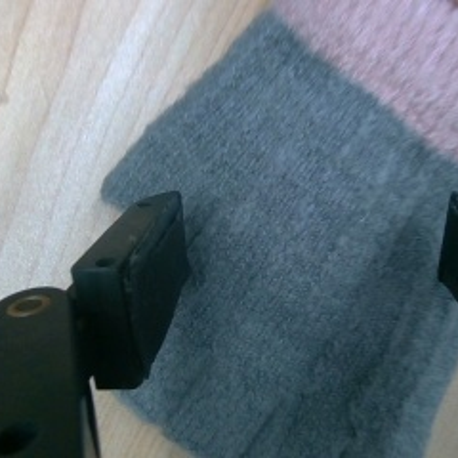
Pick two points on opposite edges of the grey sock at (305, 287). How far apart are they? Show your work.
Physical size: about 11.7 cm
Endpoints: (126, 157), (443, 387)
Apparent size = sqrt((443 - 126)^2 + (387 - 157)^2) = 392 px
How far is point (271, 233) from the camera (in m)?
0.111
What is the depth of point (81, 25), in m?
0.125
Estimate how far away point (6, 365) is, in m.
0.054
